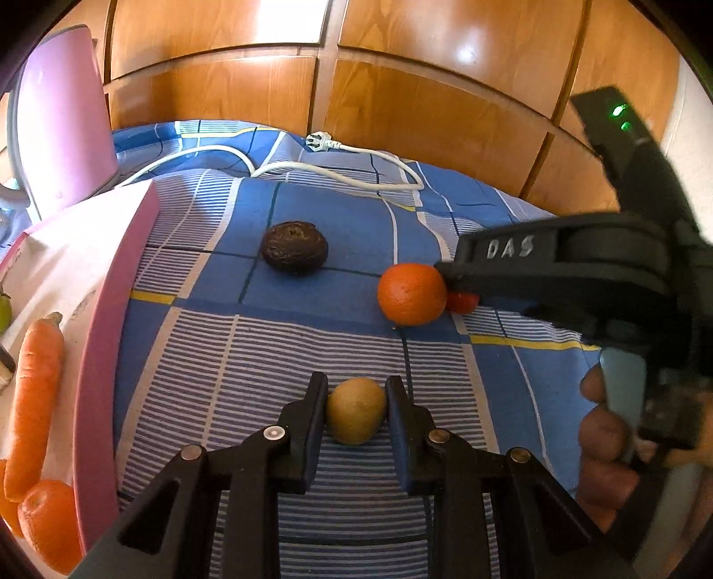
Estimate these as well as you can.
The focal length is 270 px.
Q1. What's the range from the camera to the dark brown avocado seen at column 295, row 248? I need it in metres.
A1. 0.156

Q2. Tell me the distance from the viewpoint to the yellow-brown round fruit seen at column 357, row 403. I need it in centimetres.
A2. 10.0

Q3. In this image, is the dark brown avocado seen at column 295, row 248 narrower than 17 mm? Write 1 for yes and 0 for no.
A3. 0

